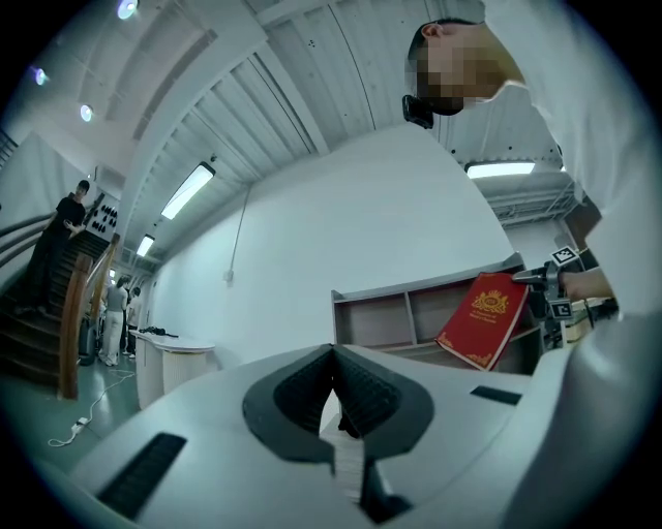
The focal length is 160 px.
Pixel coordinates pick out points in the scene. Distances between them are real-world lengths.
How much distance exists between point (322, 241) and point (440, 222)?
2.350 ft

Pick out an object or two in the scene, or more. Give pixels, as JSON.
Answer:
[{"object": "red book", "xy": [483, 318]}]

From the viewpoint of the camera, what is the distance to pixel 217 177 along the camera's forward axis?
5.327 ft

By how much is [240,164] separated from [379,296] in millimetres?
2098

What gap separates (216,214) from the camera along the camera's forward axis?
1994 mm

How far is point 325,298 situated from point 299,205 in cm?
82.0

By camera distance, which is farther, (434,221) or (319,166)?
(319,166)

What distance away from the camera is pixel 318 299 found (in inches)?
34.56

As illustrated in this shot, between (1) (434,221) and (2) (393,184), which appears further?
(2) (393,184)

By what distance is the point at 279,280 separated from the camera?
3.402 ft

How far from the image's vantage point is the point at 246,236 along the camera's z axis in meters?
1.40

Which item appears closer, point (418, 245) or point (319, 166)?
point (418, 245)

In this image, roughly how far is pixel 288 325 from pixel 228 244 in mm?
1221

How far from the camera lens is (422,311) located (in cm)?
63.9

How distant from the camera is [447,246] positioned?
69.1 centimetres

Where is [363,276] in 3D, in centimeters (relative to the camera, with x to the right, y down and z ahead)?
(17.0, 6.1, 82.1)

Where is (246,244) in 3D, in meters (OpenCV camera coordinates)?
(-0.798, -0.195, 1.352)

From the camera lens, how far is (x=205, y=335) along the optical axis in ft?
3.93
